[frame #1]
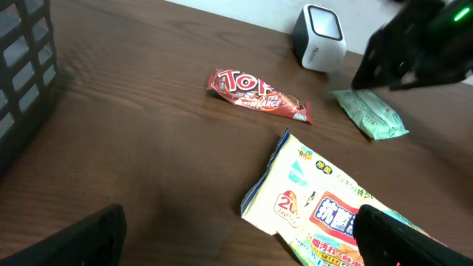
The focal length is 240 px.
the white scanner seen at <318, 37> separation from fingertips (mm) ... 437
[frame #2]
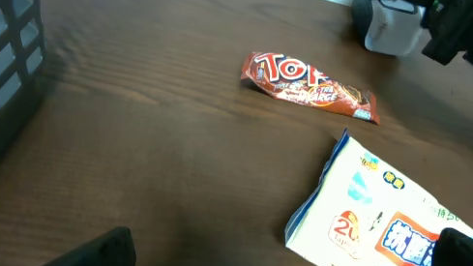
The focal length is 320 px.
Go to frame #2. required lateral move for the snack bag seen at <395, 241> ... right
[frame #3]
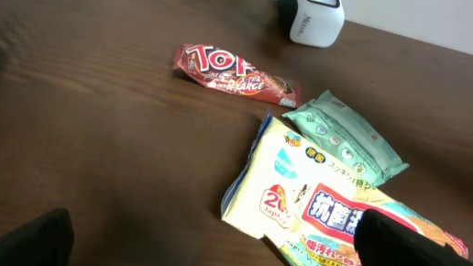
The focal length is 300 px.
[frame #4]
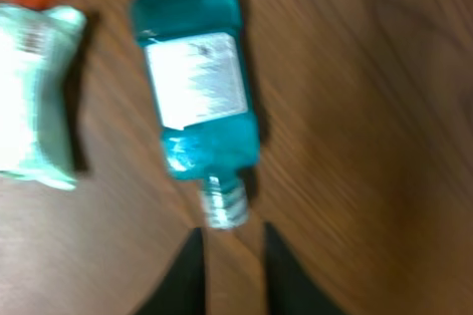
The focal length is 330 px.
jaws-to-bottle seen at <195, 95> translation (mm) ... left 21 / up 4 / forward 138
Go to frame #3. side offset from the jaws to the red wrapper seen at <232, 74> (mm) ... right 23
